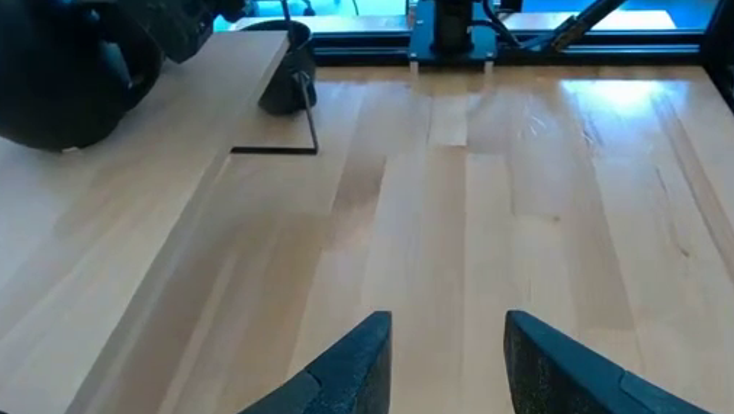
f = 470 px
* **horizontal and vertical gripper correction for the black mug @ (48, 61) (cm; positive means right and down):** (-23.1, -6.4)
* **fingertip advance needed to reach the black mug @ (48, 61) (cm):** 21.3
